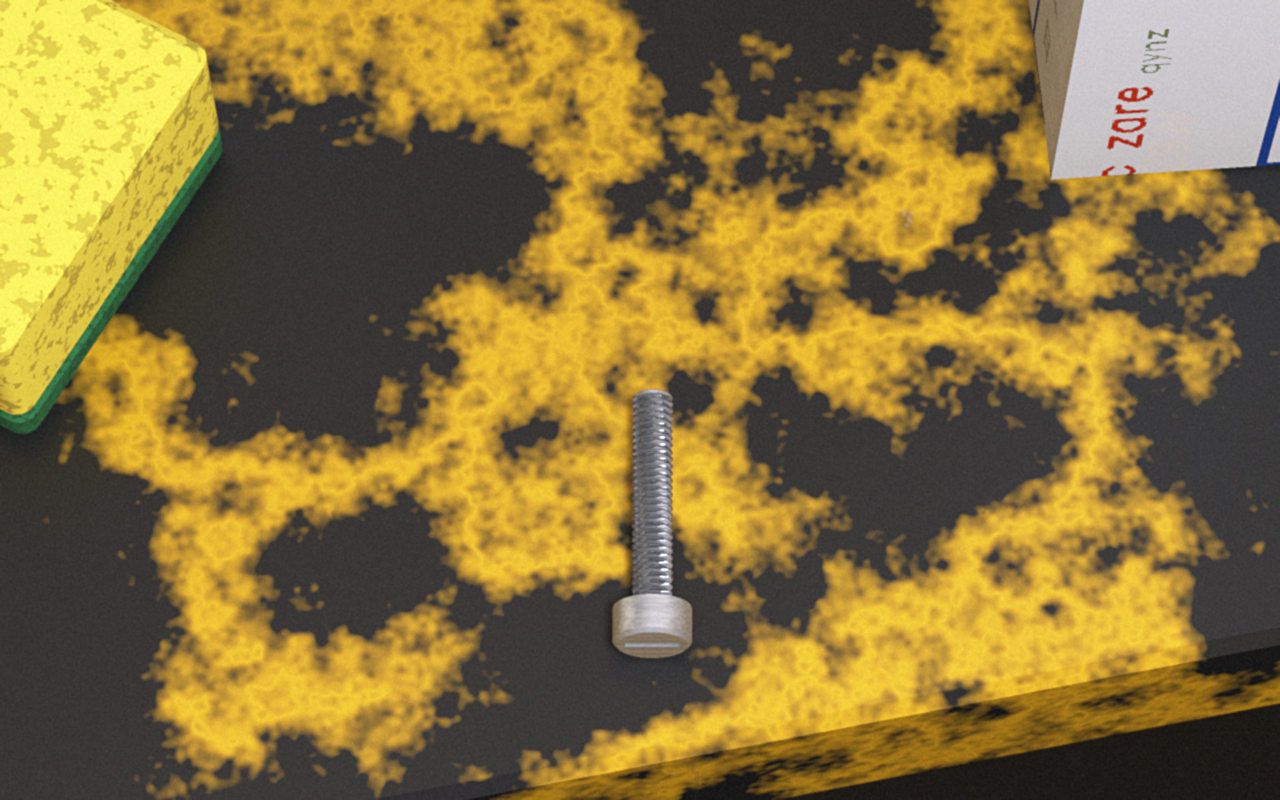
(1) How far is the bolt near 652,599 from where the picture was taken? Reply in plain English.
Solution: In this image, the depth of the bolt near 652,599 is roughly 638 mm.
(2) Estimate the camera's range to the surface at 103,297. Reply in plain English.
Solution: From the viewpoint of this photo, the surface at 103,297 is 660 mm away.
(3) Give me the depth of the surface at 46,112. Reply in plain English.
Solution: The z-distance from the camera to the surface at 46,112 is 648 mm.
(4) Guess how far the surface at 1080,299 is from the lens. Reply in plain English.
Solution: The surface at 1080,299 lies at roughly 670 mm from the camera.
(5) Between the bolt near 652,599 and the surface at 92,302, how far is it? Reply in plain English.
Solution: The straight-line distance between the surface at 92,302 and the bolt near 652,599 is 94 mm.
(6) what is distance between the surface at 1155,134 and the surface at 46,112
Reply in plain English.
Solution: From the surface at 1155,134 to the surface at 46,112 it is 164 mm.
